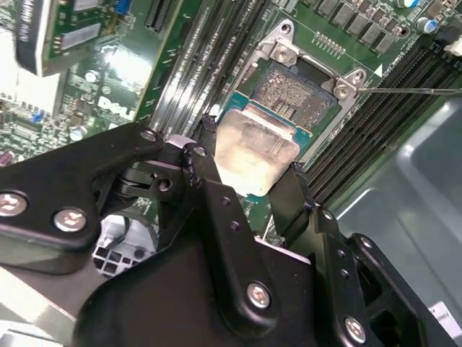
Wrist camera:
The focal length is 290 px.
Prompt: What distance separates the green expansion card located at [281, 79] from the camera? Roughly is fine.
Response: 18 centimetres

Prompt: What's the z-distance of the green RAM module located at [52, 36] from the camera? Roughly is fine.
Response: 11 centimetres

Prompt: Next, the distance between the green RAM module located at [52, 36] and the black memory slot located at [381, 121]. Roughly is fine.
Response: 19 centimetres

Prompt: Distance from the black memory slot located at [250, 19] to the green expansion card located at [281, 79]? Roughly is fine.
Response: 4 centimetres

